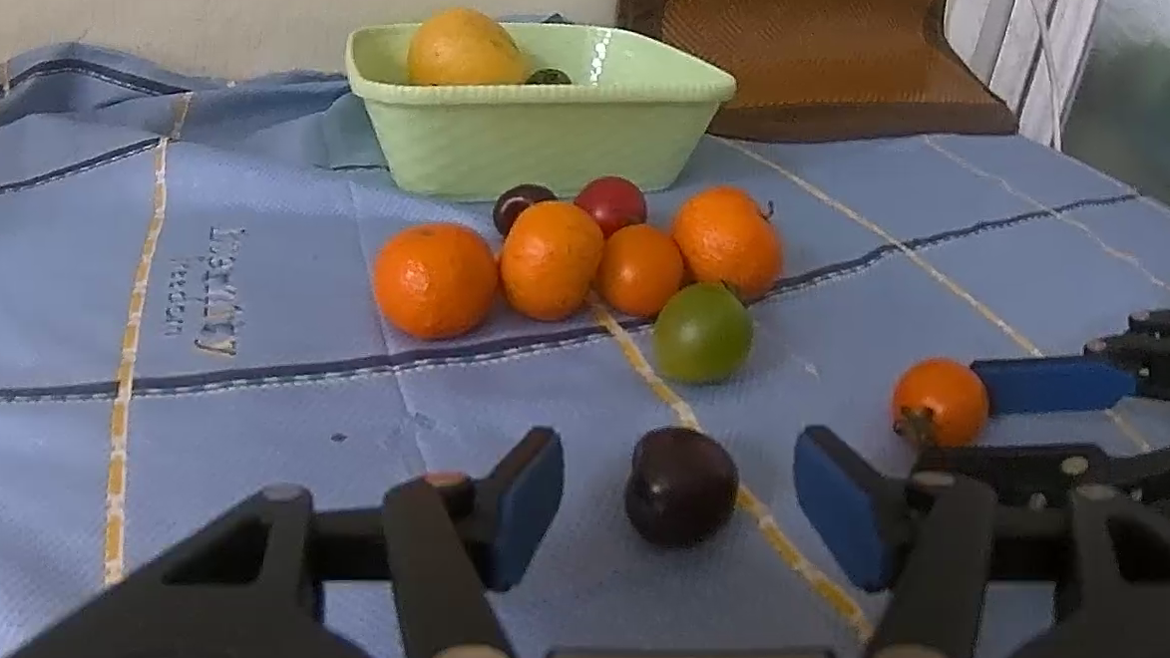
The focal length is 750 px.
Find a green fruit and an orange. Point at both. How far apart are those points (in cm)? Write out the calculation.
Green fruit: at (701, 331), depth ≈ 21.6 cm
Orange: at (435, 276), depth ≈ 21.0 cm
Difference in the image plane ≈ 7.9 cm
Depth difference = 21.6 − 21.0 = 0.6 cm
Straight-line distance = √(difference in the image plane² + depth difference²) = √(7.9² + 0.6²) = 7.9 cm
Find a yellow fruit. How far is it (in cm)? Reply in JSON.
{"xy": [458, 47], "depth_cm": 35.9}
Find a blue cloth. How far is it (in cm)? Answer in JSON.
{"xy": [1000, 258], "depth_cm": 35.2}
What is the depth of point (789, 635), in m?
0.153
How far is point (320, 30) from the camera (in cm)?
39.3
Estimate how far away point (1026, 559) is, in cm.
9.2
